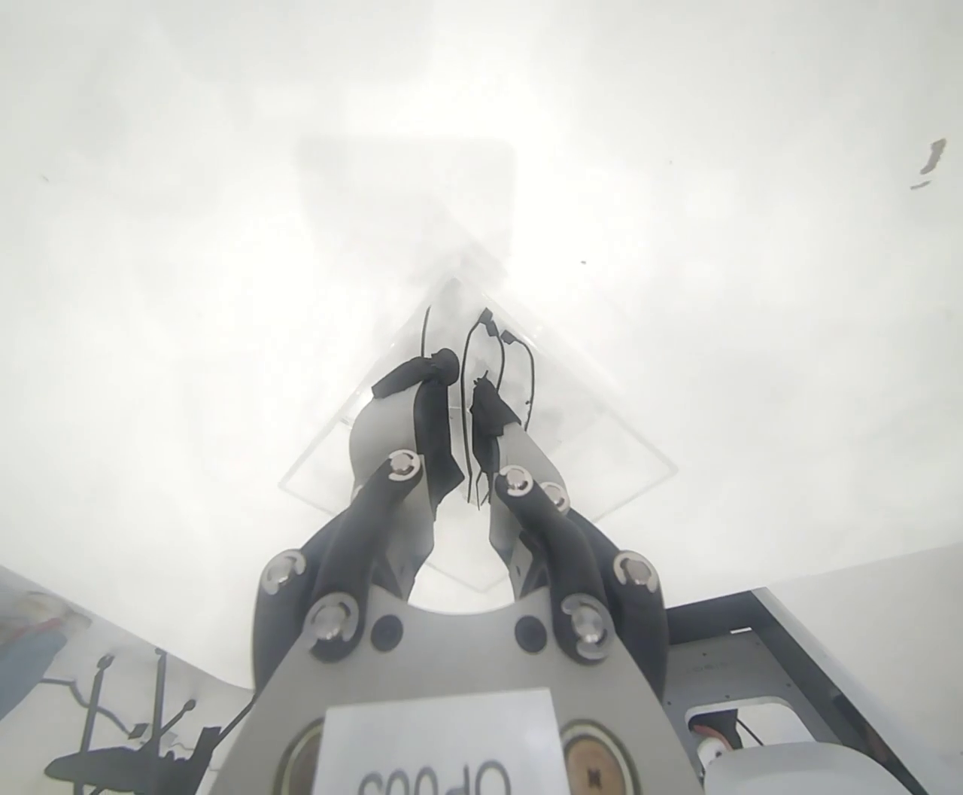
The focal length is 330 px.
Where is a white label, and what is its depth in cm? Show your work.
Pixel: (490, 744)
Edge pixels: (321, 741), (560, 741)
Span in pixels = 560 - 321 = 239 px
Real span ≈ 3.4 cm
Distance = focal length × real span / span in pixels = 330 × 3.4 / 239 = 4.7 cm
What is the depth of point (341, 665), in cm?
5.6
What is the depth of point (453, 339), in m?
0.131
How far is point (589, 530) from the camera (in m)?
0.085
